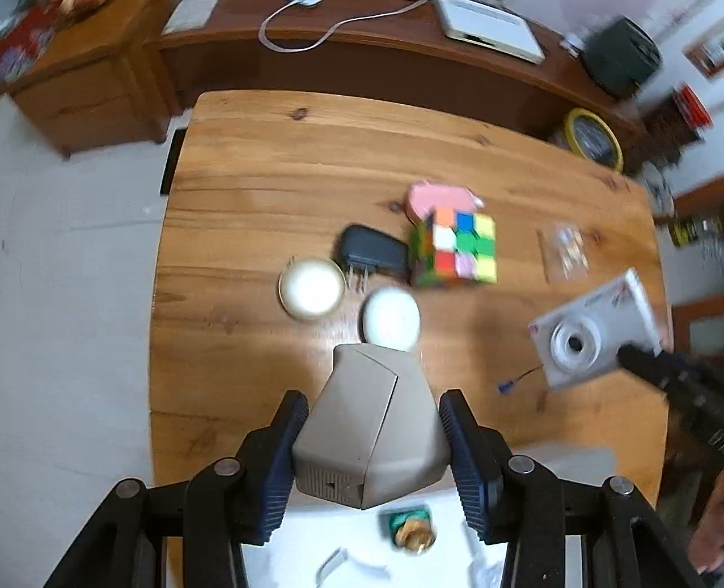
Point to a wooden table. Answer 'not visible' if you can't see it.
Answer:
column 257, row 158
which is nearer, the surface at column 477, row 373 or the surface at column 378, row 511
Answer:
the surface at column 378, row 511
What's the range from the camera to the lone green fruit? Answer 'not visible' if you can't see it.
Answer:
not visible
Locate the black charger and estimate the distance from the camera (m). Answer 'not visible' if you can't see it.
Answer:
column 371, row 255, 0.271 metres
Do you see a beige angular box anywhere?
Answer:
yep
